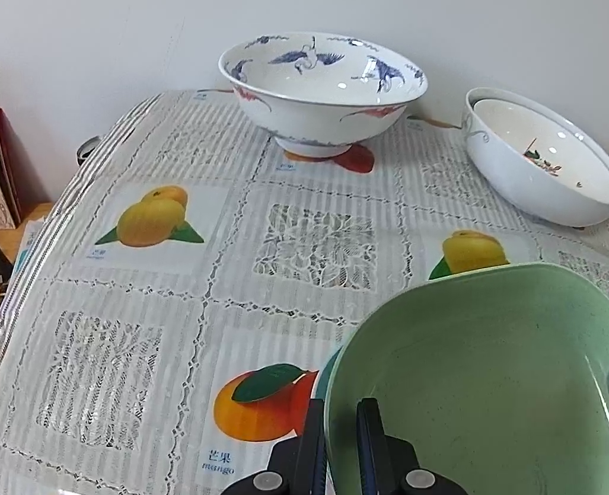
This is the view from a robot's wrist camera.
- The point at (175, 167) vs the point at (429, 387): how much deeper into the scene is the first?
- 0.180 m
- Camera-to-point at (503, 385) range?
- 0.126 m
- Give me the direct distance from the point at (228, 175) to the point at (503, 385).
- 0.256 m
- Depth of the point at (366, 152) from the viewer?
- 0.342 m
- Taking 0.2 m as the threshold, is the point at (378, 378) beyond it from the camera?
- no
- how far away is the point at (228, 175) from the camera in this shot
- 0.301 m
